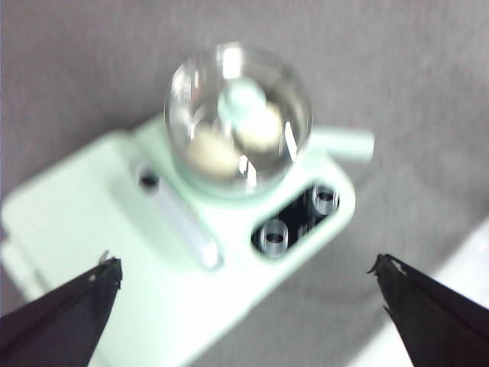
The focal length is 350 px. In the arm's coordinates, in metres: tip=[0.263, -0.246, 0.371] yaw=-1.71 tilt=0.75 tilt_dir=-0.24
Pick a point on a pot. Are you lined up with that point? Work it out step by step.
Pot: at (238, 115)
Spot straight below the gripper: (229, 305)
Error right in the image ≈ 0.002 m
Error up in the image ≈ 0.166 m
Image right, in the arm's axes = (cos(yaw), sin(yaw)) = (cos(-1.71), sin(-1.71)) = (-0.139, -0.990)
Image up, in the arm's axes = (-sin(yaw), cos(yaw)) = (0.990, -0.139)
Move = error right × image right + error up × image up = 0.002 × (-0.139, -0.990) + 0.166 × (0.990, -0.139) = (0.164, -0.025) m
New position = tip + move = (0.263, -0.246) + (0.164, -0.025) = (0.427, -0.271) m
Distance to move = √(0.164² + (-0.025)²) = 0.166 m
Lined up (within 0.02 m)? 0.166 ≥ 0.02, so no
